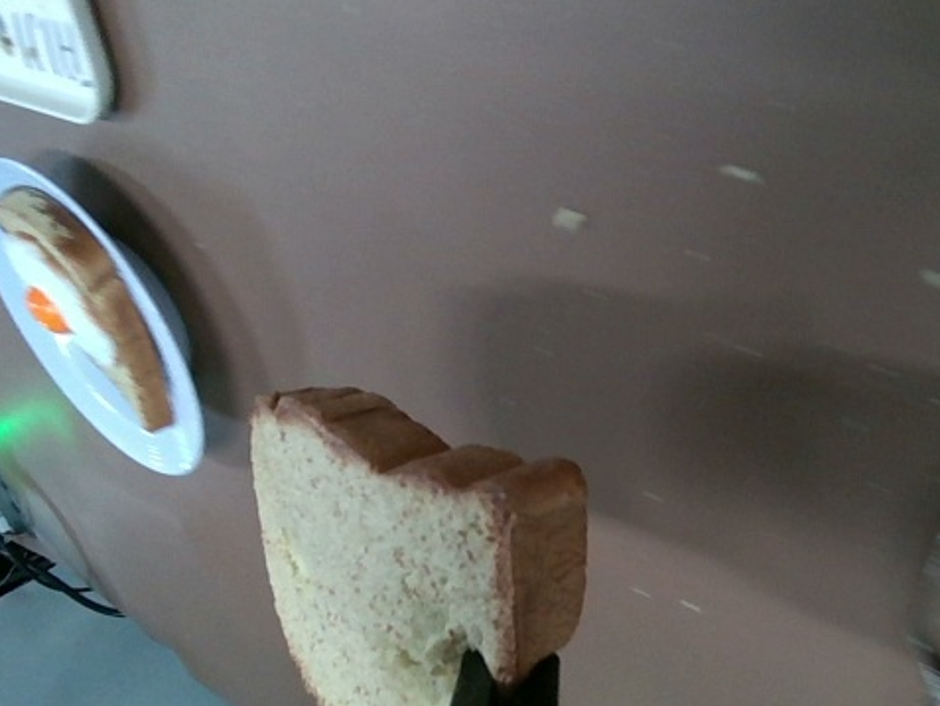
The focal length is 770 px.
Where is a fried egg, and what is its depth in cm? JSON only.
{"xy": [52, 300], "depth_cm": 43.5}
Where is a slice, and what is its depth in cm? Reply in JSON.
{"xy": [30, 213], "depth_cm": 41.2}
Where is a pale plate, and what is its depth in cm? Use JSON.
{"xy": [170, 450], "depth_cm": 51.4}
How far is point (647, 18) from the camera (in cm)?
21.9
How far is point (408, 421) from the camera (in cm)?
17.3
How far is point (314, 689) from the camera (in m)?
0.213
